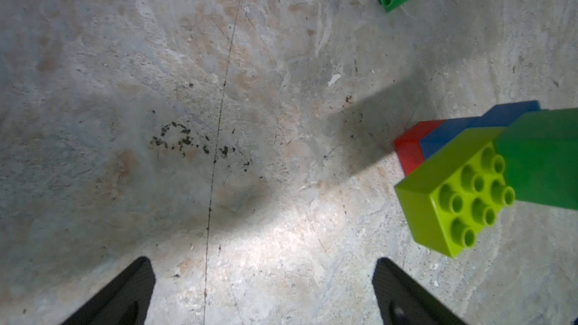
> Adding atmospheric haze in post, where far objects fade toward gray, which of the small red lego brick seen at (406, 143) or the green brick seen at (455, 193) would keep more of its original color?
the green brick
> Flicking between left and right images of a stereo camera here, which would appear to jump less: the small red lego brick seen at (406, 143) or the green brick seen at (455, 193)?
the small red lego brick
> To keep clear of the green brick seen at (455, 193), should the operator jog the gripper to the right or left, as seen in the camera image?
left
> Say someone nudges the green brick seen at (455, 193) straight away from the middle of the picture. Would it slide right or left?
right
